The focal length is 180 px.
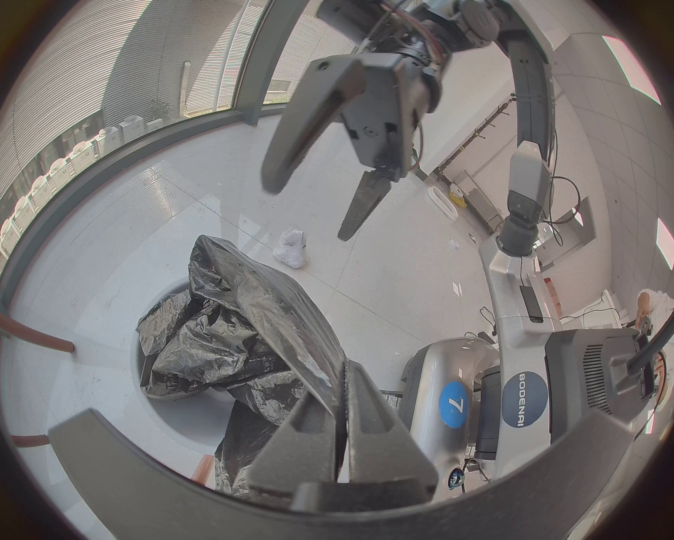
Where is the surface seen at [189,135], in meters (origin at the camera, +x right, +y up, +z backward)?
(-0.665, 0.606, -0.561)

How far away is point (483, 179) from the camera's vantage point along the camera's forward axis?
260.4cm

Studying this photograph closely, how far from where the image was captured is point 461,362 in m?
0.360

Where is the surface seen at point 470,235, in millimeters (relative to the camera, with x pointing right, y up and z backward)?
(1747, 446, -2020)

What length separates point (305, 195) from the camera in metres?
0.743

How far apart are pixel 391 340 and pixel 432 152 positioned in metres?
2.328

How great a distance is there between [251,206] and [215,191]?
145 mm

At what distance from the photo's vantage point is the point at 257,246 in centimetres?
52.6

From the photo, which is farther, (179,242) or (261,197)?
(261,197)

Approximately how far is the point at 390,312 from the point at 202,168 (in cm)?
90.7

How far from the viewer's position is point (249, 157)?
2.261ft

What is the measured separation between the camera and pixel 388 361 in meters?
0.561

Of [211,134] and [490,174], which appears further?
[490,174]

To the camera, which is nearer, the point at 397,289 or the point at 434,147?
the point at 397,289

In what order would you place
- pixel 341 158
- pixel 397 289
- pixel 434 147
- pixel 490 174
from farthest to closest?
1. pixel 490 174
2. pixel 434 147
3. pixel 341 158
4. pixel 397 289

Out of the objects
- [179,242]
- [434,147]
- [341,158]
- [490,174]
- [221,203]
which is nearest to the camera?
[179,242]

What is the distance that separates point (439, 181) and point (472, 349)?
3.120 metres

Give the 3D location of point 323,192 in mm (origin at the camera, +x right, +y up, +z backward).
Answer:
(-60, 361, -812)

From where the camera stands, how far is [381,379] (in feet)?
1.695

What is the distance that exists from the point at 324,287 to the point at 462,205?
10.357ft

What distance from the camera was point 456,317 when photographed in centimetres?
91.2

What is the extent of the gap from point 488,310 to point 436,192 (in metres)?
1.400

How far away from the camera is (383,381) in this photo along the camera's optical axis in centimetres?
51.6
